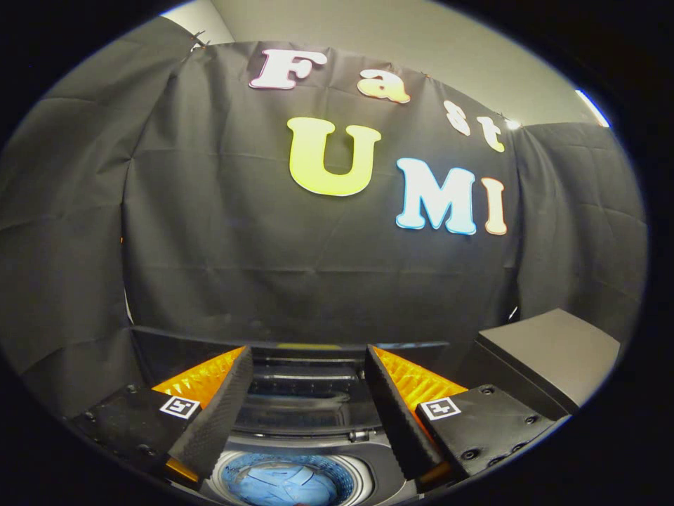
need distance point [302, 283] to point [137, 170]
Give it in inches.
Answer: roughly 25.7 in
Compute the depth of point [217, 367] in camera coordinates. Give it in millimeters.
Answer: Looks like 101 mm.
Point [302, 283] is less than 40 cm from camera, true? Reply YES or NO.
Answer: NO
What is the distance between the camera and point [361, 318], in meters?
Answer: Approximately 0.768 m.
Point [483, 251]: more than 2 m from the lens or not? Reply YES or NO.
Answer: NO
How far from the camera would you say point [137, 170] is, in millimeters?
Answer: Approximately 415 mm.
